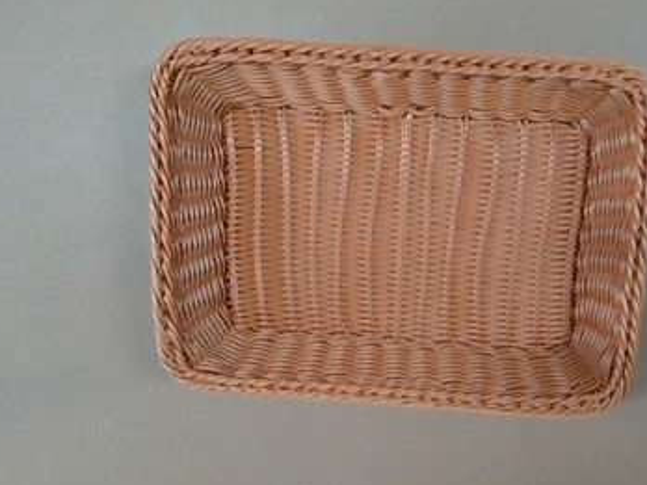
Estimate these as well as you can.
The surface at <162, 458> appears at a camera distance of 61 cm.
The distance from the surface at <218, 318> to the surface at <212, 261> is 5 cm.
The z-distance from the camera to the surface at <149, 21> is 58 cm.
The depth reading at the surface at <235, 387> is 53 cm.
